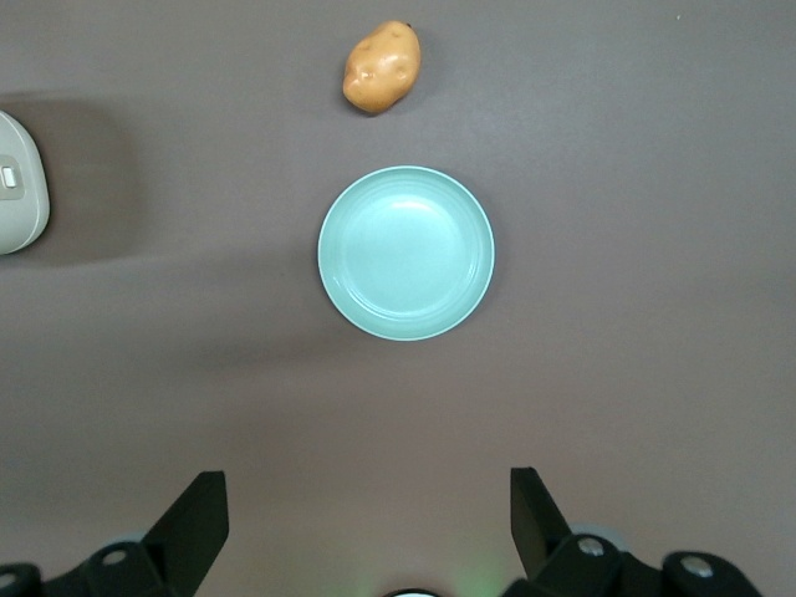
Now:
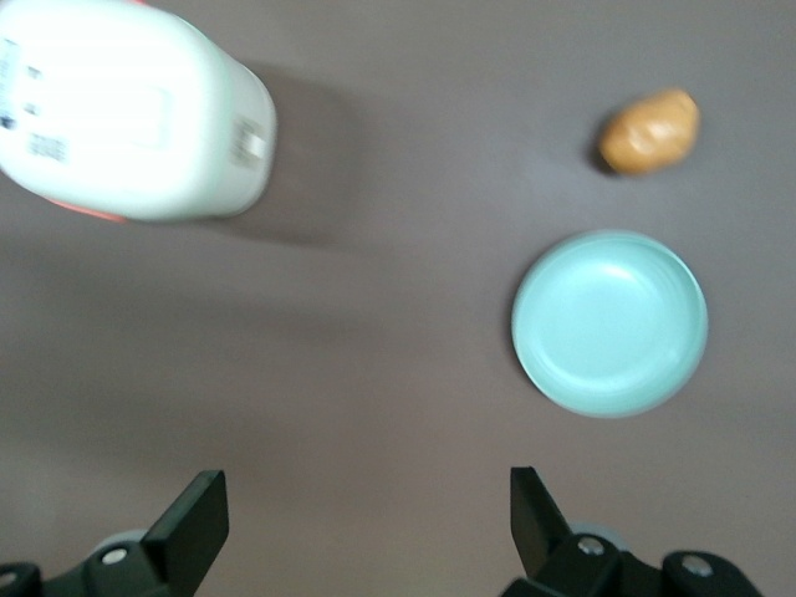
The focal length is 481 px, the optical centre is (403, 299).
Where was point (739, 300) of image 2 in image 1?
[522, 200]
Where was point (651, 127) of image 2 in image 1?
[375, 63]
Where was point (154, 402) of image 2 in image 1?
[24, 445]
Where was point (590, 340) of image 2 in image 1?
[400, 273]
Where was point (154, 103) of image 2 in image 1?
out of view
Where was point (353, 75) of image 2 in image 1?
[99, 83]
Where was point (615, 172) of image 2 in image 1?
[368, 112]
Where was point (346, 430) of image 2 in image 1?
[212, 419]
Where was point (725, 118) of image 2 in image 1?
[455, 35]
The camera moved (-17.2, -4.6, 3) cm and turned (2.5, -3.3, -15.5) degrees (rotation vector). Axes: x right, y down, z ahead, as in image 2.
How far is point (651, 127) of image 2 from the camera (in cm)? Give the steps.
Same point in image 1: (375, 63)
Lens distortion: small
With the camera's turn undone = (375, 63) rotated by (-2.5, 3.3, 15.5) degrees = (463, 93)
Shift in x = 463 - 651 = -188 px
Pixels from centre = 463 - 403 = 60 px
Depth = (focal length * move right - pixels from centre * move ahead) / shift = (481 * (-17.2) - 60 * 3) / (-188) = (-8273.2 - 180) / (-188) = -8453.2 / (-188) = 45.0 cm
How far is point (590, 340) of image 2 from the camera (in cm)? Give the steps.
Same point in image 1: (400, 273)
Lens distortion: small
With the camera's turn undone = (400, 273) rotated by (-2.5, 3.3, 15.5) degrees = (432, 298)
Shift in x = 432 - 590 = -158 px
Pixels from centre = 432 - 403 = 29 px
Depth = (focal length * move right - pixels from centre * move ahead) / shift = (481 * (-17.2) - 29 * 3) / (-158) = (-8273.2 - 87) / (-158) = -8360.2 / (-158) = 52.9 cm
